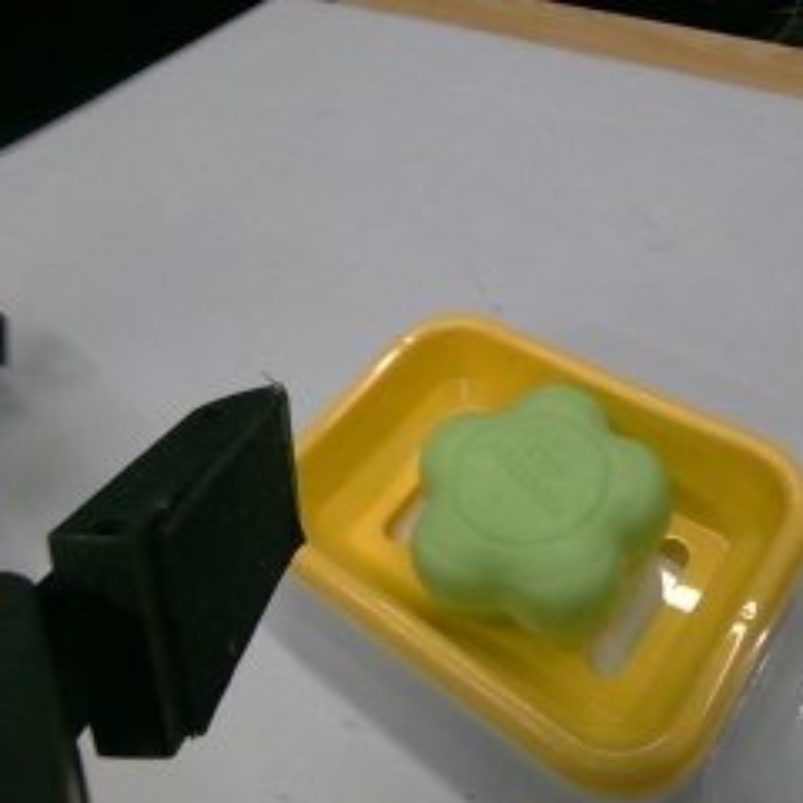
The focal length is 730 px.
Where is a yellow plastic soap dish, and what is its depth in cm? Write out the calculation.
Position in the image: (744, 470)
Opposite edges: (305, 428), (757, 654)
Size in pixels = sqrt((757 - 305)^2 + (654 - 428)^2) = 505 px
Physical size: about 13.1 cm
Distance = focal length * physical size / size in pixels = 730 * 13.1 / 505 = 18.9 cm
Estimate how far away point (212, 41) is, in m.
0.482
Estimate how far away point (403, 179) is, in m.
0.345
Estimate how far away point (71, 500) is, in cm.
24.9
